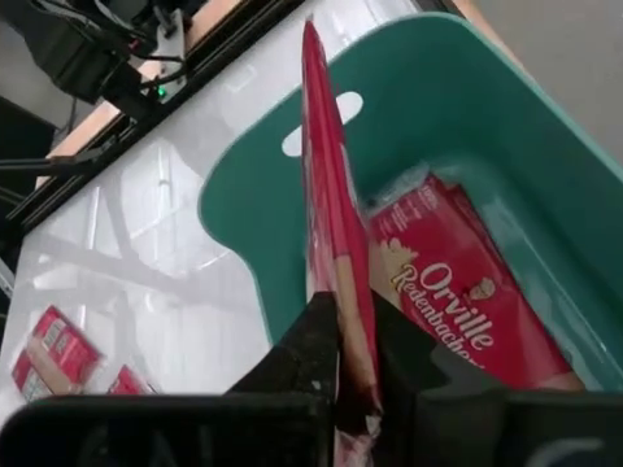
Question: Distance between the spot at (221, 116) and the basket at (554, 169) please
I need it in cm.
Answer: Estimated: 40.4 centimetres.

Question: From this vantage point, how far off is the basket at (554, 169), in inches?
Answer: 7.4 inches, roughly.

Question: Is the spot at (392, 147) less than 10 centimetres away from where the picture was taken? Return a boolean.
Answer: False

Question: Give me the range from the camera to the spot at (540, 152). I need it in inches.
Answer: The depth is 7.6 inches.

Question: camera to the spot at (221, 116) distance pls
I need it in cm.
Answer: Looks like 50.8 centimetres.

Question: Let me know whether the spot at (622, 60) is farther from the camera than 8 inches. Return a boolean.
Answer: True

